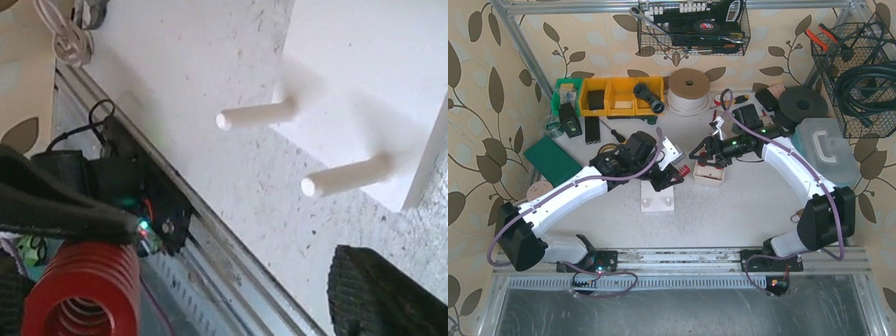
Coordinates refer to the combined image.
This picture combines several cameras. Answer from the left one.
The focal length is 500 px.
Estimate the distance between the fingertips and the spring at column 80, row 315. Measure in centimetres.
The fingertips are 6.0 cm from the spring at column 80, row 315.

